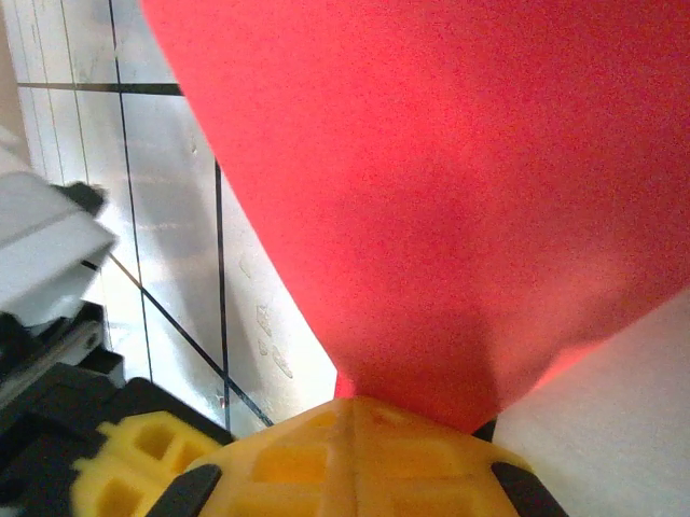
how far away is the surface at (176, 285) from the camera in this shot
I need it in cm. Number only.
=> 18.3
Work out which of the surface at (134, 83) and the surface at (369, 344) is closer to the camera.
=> surface at (369, 344)
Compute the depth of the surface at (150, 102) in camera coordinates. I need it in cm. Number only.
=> 16.8
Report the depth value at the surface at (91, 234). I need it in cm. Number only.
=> 8.9
